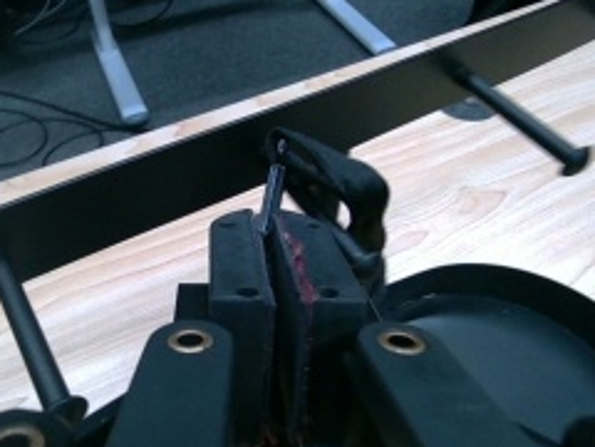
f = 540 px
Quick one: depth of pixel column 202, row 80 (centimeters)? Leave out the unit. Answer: 151.4
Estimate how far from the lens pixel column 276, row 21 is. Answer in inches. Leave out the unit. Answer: 68.1
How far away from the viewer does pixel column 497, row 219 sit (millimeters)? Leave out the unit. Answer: 371
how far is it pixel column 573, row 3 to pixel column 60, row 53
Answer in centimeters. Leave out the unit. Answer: 168.8
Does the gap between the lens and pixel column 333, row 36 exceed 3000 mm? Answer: No.
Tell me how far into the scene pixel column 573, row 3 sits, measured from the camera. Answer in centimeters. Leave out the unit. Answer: 17.5
